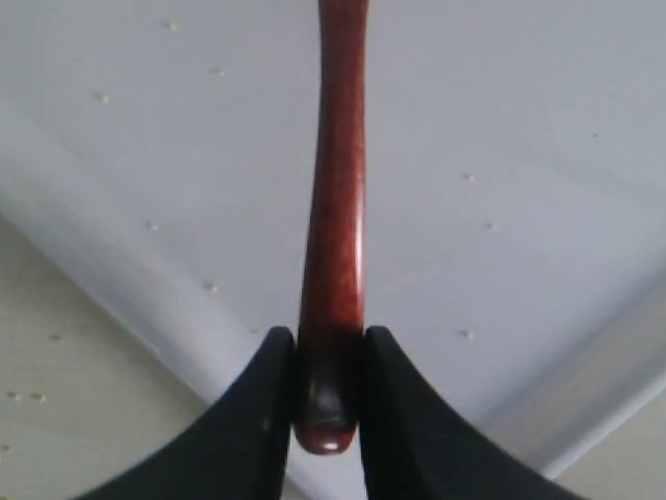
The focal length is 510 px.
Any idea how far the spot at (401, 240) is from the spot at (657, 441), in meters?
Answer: 0.11
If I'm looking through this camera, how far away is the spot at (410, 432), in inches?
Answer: 3
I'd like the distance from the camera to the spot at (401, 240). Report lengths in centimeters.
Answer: 14
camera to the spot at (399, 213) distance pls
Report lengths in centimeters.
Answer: 14
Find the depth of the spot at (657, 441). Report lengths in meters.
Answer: 0.17
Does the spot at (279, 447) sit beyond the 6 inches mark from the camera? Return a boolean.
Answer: False
